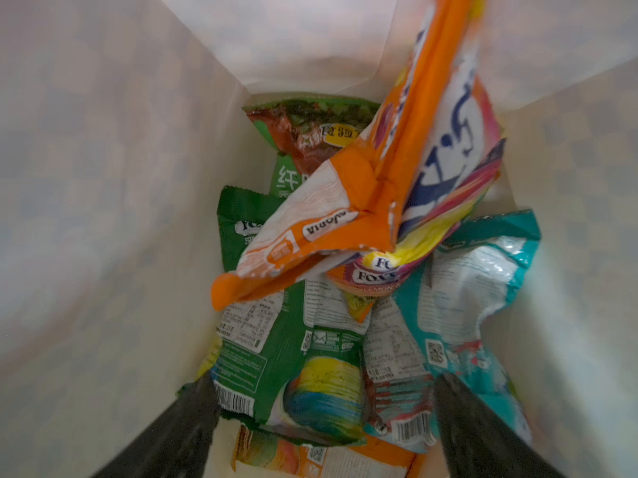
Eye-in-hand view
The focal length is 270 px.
> What's the length of the vector from the teal packet at pixel (479, 290) to the green packet at pixel (276, 331)?
A: 13.1 cm
B: 6.2 cm
C: 27.5 cm
A: 13.1 cm
> Guess how far the teal packet at pixel (479, 290) is from the lens.
A: 7.6 cm
B: 63.2 cm
C: 15.4 cm
D: 31.2 cm
C: 15.4 cm
> What's the range from the camera to the green packet at pixel (276, 331)?
A: 34.7 cm
B: 18.6 cm
B: 18.6 cm
> Does the spot at (363, 422) fall at a range of less than 40 cm from the camera?
A: Yes
B: No
A: Yes
> What's the extra depth of the spot at (34, 452) beyond the orange-and-white packet at pixel (359, 199)?
A: 4.4 cm
B: 2.0 cm
C: 0.9 cm
D: 0.4 cm
B: 2.0 cm
> Which is the closer of the two, the spot at (381, 422) or the spot at (627, 294)?
A: the spot at (627, 294)
B: the spot at (381, 422)
A: the spot at (627, 294)
> For this image, is the camera closer to the spot at (341, 390) or not, when compared with the spot at (390, 215)?
A: Yes
B: No
B: No
> How far away does the spot at (231, 330) sit from the point where this was shot?
A: 19.9 cm
B: 9.6 cm
C: 41.2 cm
A: 19.9 cm
